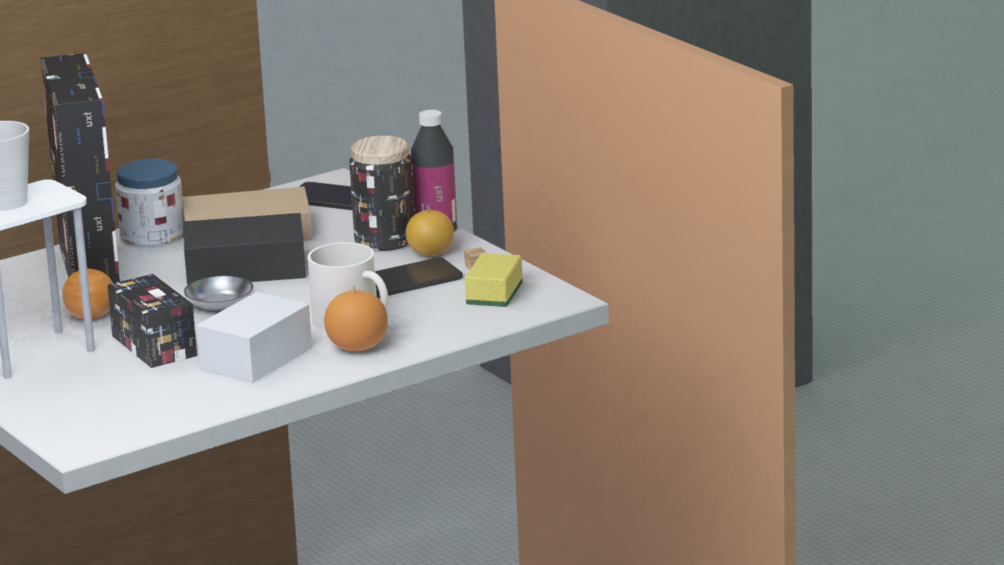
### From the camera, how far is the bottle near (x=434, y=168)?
4.26m

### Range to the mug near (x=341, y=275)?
3.98m

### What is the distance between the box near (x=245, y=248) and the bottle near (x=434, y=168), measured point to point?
0.29m

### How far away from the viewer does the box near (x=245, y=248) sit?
4.16m

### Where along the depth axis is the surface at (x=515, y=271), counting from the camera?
4.10m

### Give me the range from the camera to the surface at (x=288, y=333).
3.92m

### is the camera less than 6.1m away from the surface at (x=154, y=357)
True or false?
true

